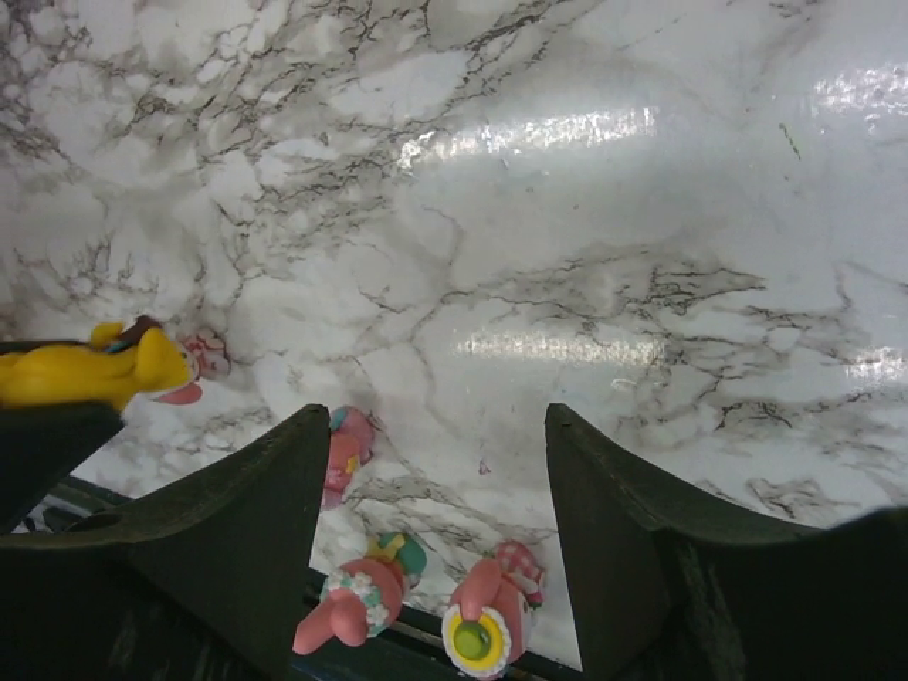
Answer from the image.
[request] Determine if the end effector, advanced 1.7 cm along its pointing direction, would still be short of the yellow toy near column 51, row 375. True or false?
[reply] true
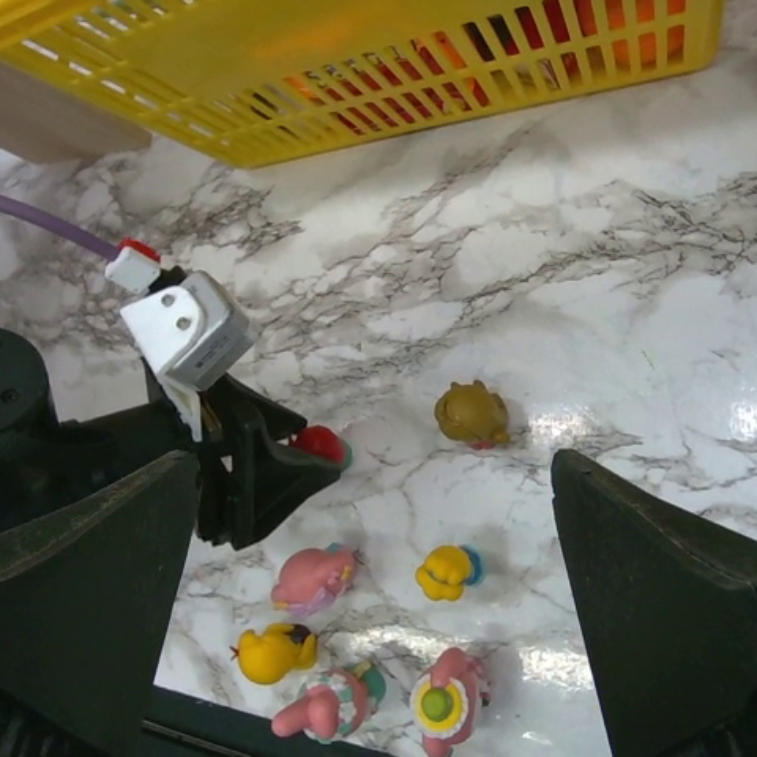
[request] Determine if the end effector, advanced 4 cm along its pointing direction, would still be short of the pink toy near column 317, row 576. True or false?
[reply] true
